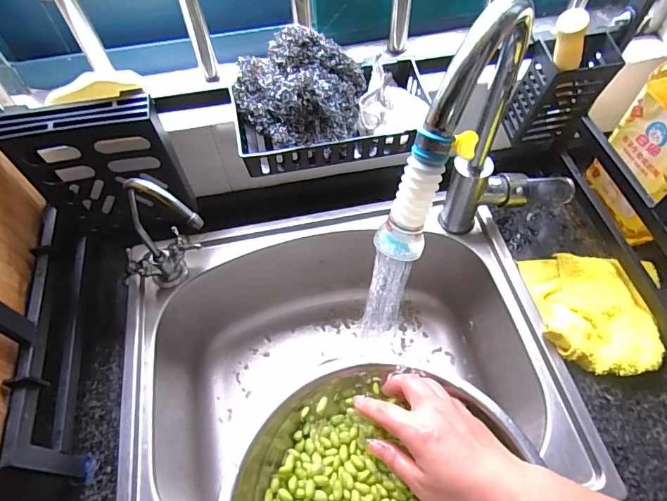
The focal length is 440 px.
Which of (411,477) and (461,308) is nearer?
(411,477)

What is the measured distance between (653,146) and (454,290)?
1.062 ft

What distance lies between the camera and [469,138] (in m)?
0.328

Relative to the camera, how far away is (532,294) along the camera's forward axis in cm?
54.0

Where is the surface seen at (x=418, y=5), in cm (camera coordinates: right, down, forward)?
(10.6, -30.5, 54.3)

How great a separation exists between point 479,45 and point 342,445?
342mm

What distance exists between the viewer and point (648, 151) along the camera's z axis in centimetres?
49.2

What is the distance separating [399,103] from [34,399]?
427 millimetres

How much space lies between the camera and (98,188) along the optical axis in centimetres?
44.3

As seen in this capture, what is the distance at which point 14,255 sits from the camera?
0.419 meters

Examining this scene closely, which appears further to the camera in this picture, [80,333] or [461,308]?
[461,308]

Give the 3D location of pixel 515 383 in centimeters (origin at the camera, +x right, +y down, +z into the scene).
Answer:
(22.8, 16.6, 54.6)

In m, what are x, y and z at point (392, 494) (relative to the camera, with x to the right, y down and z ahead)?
(0.050, 0.206, 0.369)

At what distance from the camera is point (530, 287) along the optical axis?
1.802 feet

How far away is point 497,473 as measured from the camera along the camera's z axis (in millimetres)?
320

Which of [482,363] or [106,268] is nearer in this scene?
[106,268]

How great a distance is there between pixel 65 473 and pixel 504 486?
1.262ft

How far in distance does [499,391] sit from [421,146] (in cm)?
42.2

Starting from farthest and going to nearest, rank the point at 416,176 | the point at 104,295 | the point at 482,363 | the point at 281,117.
the point at 482,363, the point at 104,295, the point at 281,117, the point at 416,176

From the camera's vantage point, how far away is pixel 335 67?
388 mm

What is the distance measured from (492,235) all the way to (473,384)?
0.763ft

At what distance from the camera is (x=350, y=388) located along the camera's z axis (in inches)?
16.34

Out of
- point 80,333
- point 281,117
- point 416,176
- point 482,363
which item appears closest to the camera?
point 416,176
